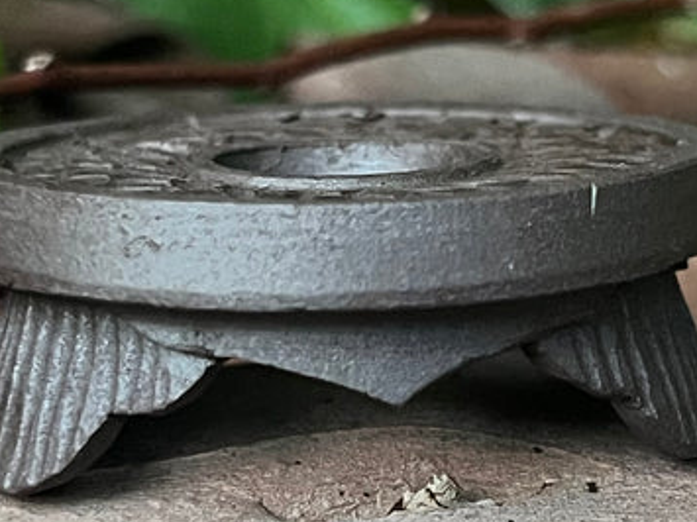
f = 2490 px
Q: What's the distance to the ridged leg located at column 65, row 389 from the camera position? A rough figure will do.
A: roughly 19 centimeters
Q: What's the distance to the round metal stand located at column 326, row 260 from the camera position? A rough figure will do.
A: roughly 18 centimeters
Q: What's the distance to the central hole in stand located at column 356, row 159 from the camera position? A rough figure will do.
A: roughly 21 centimeters
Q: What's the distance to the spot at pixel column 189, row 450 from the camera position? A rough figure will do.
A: roughly 20 centimeters
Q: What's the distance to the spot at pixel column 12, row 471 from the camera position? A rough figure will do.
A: roughly 19 centimeters
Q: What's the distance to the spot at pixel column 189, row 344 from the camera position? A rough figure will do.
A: roughly 18 centimeters
